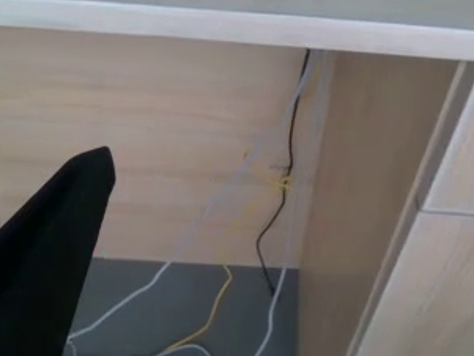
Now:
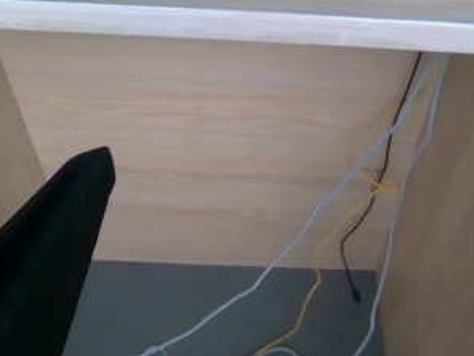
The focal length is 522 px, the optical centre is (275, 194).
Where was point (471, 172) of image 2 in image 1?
[339, 169]
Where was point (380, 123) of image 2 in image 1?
[278, 117]
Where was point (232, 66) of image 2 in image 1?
[122, 58]
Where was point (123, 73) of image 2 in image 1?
[14, 62]
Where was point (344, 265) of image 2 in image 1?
[260, 262]
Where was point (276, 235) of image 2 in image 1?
[192, 231]
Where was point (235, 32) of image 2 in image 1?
out of view
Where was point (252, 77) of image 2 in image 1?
[144, 70]
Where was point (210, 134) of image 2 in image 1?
[111, 127]
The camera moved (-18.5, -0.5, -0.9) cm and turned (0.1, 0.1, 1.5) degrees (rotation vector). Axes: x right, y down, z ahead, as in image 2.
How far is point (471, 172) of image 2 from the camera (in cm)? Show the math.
Same point in image 1: (339, 169)
Lens distortion: small
Without the rotation = (339, 169) rotated by (-0.1, -0.1, -1.5) degrees = (337, 168)
Shift in x = 337 - 471 = -134 px
Pixels from centre = 337 - 275 = 62 px
Depth = (focal length * move right - pixels from centre * move ahead) / shift = (522 * (-18.5) - 62 * (-0.9)) / (-134) = (-9657 - (-55.8)) / (-134) = -9601.2 / (-134) = 71.7 cm
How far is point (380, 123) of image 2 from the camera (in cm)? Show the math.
Same point in image 1: (278, 117)
Lens distortion: small
Without the rotation = (278, 117) rotated by (-0.1, -0.1, -1.5) degrees = (275, 118)
Shift in x = 275 - 380 = -105 px
Pixels from centre = 275 - 275 = 0 px
Depth = (focal length * move right - pixels from centre * move ahead) / shift = (522 * (-18.5) - 0 * (-0.9)) / (-105) = (-9657 - 0) / (-105) = -9657 / (-105) = 92.0 cm
